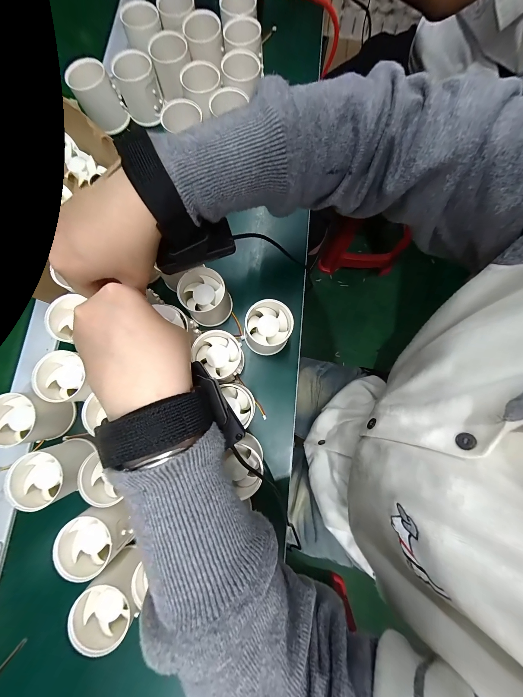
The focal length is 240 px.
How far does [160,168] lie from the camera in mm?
149

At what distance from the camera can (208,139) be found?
0.155m

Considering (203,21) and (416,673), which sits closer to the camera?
(416,673)

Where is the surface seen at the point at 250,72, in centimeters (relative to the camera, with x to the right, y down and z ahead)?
(-1.5, -38.0, 32.3)

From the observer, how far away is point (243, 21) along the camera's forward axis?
1.043 ft

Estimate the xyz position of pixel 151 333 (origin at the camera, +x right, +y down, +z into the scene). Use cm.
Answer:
(-6.5, -0.9, 14.0)

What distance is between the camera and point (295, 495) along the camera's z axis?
43.9cm

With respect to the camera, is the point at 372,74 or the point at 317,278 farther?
the point at 317,278

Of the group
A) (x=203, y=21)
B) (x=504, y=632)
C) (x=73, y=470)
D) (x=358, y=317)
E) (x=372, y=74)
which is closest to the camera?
(x=504, y=632)

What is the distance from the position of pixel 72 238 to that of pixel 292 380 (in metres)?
0.254

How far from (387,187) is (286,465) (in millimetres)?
296

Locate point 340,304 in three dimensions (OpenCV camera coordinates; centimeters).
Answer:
(37.5, -20.8, 112.4)

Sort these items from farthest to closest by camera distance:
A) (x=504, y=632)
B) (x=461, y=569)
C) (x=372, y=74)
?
(x=372, y=74), (x=461, y=569), (x=504, y=632)

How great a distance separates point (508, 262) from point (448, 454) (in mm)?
149

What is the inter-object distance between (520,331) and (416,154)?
0.465ft

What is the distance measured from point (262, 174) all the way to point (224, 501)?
0.718ft

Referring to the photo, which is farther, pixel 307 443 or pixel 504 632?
pixel 307 443

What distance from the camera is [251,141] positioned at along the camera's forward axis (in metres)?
0.160

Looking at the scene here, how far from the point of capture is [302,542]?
418 millimetres

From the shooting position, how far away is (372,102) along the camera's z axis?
0.545ft

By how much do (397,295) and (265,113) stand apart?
1096 mm

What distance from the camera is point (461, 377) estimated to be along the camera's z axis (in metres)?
0.187

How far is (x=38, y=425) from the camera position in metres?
0.235
